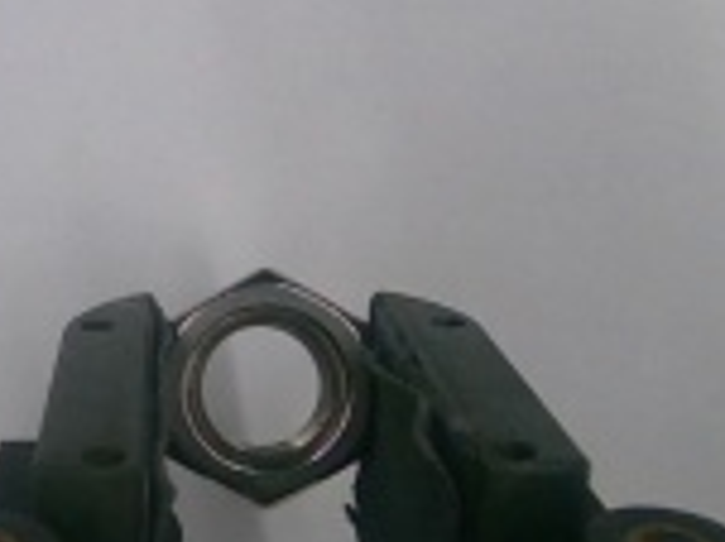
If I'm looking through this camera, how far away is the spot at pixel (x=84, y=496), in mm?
Around 68 mm.
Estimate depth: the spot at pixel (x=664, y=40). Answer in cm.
Around 15.1 cm.
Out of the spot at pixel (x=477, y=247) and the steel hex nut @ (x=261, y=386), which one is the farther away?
The spot at pixel (x=477, y=247).
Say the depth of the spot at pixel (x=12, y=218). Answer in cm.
Around 13.0 cm.
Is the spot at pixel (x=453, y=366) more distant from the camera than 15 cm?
No.
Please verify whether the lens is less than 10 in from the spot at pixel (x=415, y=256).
Yes.
